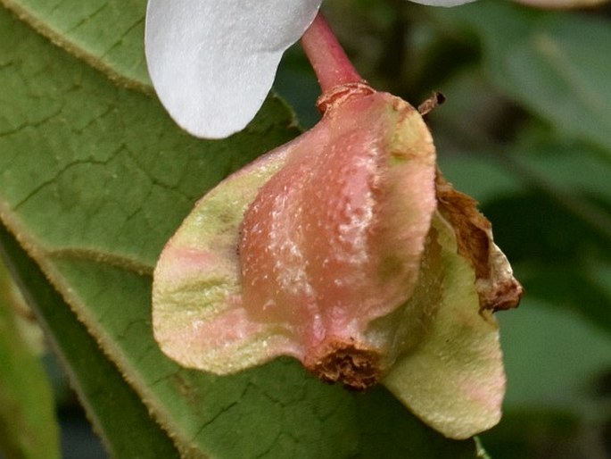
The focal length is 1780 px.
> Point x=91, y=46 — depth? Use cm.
12 centimetres
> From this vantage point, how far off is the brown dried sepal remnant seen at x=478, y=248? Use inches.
4 inches
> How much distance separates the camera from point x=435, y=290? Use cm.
10 centimetres
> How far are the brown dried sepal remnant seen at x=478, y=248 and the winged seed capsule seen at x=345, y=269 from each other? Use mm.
8 millimetres
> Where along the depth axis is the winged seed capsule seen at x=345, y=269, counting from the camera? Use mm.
93 millimetres
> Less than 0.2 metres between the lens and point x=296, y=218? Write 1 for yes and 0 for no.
1
